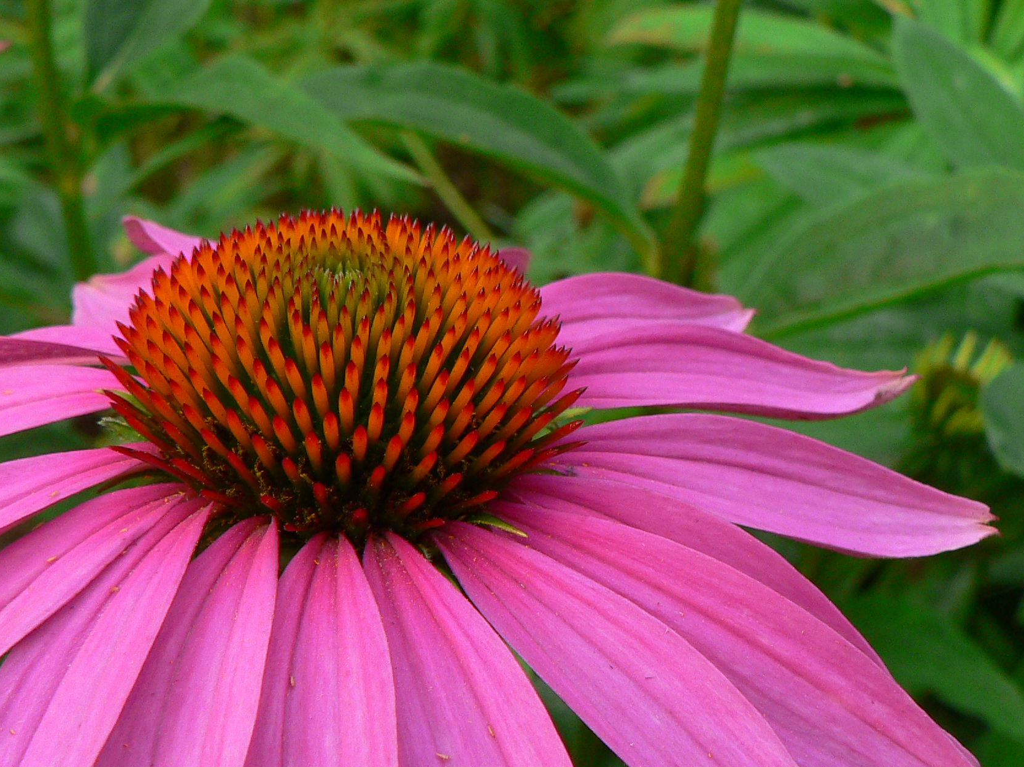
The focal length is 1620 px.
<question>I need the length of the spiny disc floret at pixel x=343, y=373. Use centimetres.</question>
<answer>Probably 4.1 cm.</answer>
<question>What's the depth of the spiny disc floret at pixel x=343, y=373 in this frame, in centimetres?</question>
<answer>I'd say 14.6 cm.</answer>
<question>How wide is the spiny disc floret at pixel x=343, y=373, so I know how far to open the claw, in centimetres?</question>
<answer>2.8 cm, roughly.</answer>
